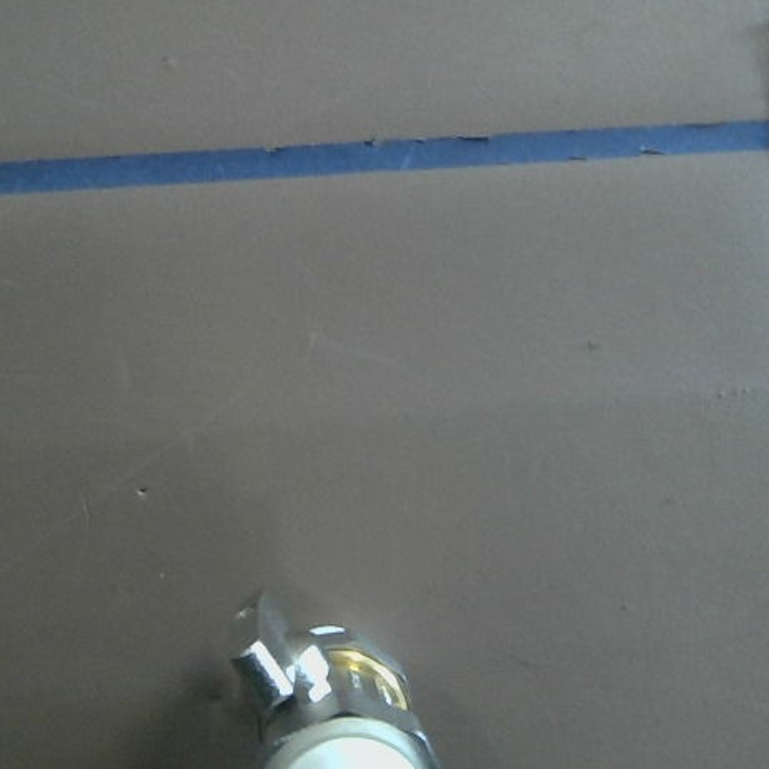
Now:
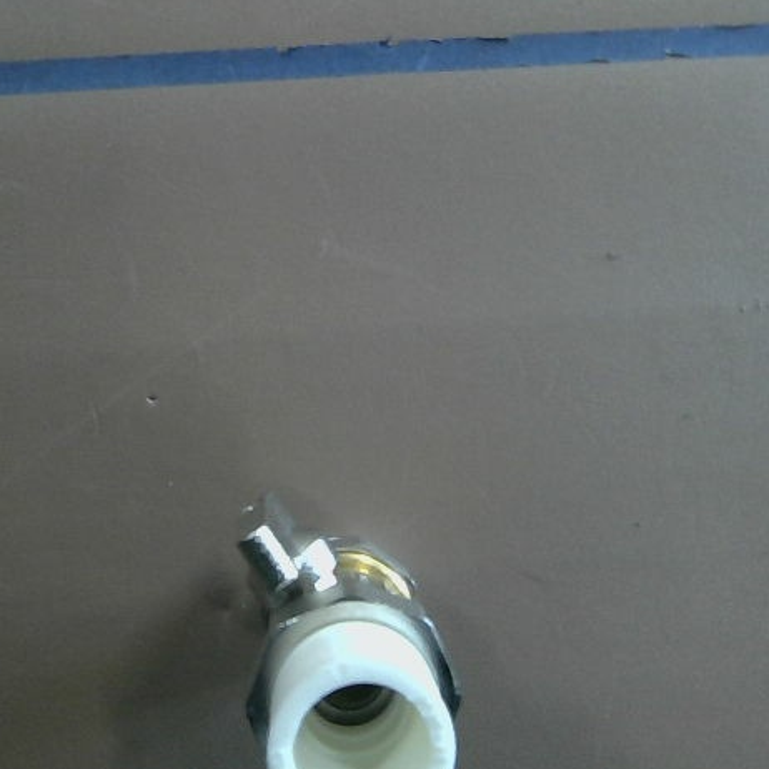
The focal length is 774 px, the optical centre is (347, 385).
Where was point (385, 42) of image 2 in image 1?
[370, 142]
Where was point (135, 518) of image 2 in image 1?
[126, 612]
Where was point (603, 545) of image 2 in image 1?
[590, 630]
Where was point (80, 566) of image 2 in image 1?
[71, 662]
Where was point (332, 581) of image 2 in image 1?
[325, 689]
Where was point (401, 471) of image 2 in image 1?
[391, 560]
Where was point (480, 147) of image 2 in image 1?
[463, 241]
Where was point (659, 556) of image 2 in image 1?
[646, 640]
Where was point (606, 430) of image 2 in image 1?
[591, 516]
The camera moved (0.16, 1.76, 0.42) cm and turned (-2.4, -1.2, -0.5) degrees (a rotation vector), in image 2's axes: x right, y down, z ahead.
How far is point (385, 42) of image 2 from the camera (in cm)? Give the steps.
Same point in image 1: (370, 142)
Lens distortion: small
With the camera's turn undone = (370, 142) rotated by (2.4, 1.2, 0.5) degrees = (389, 106)
Parallax in y = 106 - 42 = 64 px
Pixels from centre = 106 - 385 = -279 px
Depth = (focal length * move down - pixels from centre * move ahead) / parallax = (774 * 1.76 - (-279) * 0.42) / 64 = (1362.24 - (-117.18)) / 64 = 1479.42 / 64 = 23.1 cm
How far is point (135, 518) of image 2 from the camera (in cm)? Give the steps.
Same point in image 1: (126, 612)
Lens distortion: small
With the camera's turn undone = (126, 612) rotated by (2.4, 1.2, 0.5) degrees = (144, 574)
Parallax in y = 574 - 518 = 56 px
Pixels from centre = 574 - 385 = 189 px
Depth = (focal length * move down - pixels from centre * move ahead) / parallax = (774 * 1.76 - 189 * 0.42) / 56 = (1362.24 - 79.38) / 56 = 1282.86 / 56 = 22.9 cm
